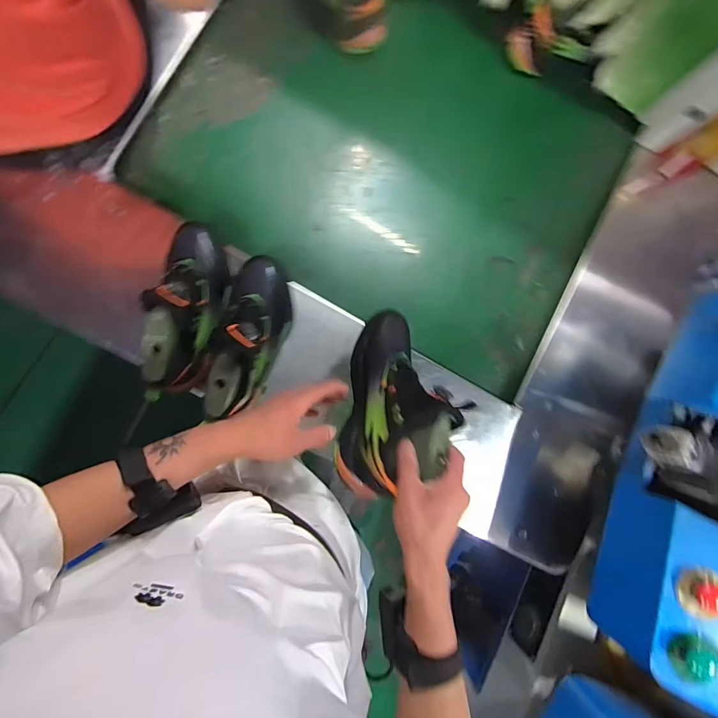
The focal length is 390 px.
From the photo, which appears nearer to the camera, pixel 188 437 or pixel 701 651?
pixel 188 437

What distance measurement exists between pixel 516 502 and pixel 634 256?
1.927 feet

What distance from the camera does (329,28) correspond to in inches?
27.22

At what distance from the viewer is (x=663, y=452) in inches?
20.48

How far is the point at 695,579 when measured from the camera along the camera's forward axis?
0.488 meters

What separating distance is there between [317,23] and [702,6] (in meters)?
0.596

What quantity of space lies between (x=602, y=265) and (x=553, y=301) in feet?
0.873

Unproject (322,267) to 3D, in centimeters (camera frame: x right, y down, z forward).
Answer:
(-6.9, -17.3, 73.3)

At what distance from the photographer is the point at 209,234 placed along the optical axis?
57.5 centimetres

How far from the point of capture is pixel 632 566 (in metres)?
0.536

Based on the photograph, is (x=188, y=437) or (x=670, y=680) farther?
(x=670, y=680)

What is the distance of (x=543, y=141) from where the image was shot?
759mm

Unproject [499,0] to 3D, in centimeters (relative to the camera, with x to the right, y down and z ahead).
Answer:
(24.2, -61.4, 66.6)

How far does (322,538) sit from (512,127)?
2.612ft

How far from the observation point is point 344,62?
0.704 m

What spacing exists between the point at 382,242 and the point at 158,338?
443 mm

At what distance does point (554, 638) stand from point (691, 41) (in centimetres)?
105.0

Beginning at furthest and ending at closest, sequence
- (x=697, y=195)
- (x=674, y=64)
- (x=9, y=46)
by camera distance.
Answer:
1. (x=697, y=195)
2. (x=674, y=64)
3. (x=9, y=46)

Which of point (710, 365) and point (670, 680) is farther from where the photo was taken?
point (710, 365)

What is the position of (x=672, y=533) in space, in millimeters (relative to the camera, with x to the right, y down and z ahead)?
(404, 225, 500)

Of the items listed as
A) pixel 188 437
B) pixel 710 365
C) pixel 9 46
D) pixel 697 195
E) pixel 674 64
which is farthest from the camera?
pixel 697 195

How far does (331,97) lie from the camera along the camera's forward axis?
0.720 metres

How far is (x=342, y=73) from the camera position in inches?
27.90
